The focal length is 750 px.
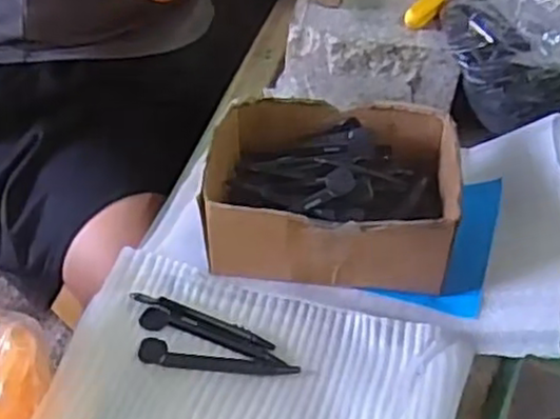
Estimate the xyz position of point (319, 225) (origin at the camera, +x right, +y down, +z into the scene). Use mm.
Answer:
(24, 10, 454)

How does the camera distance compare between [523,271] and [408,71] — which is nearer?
[523,271]

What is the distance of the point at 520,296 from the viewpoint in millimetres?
473

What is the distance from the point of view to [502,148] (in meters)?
0.558

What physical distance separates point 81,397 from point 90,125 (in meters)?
0.366

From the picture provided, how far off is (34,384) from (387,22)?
1.246 ft

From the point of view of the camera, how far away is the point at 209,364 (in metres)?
0.456

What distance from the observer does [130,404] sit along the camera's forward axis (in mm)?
428

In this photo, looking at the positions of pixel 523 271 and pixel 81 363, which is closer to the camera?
pixel 81 363

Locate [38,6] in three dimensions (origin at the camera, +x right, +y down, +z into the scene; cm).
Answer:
(-23.8, -20.0, 73.0)

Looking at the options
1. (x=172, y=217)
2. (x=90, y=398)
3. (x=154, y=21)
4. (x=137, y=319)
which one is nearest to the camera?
(x=90, y=398)

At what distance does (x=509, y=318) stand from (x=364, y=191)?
4.73 inches

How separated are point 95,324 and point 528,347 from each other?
0.262 metres

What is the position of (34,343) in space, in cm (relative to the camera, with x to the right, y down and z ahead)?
(-14.0, 7.6, 42.1)

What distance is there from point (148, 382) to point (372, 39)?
31.3 cm

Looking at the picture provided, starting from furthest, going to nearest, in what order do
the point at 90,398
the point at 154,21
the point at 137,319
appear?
1. the point at 154,21
2. the point at 137,319
3. the point at 90,398

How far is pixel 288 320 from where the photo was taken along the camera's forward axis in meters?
0.481

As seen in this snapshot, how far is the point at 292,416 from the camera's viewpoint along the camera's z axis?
0.429 metres

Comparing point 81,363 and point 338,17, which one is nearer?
point 81,363

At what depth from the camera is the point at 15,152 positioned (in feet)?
2.359

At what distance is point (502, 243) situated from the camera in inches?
20.01

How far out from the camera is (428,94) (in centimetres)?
60.6
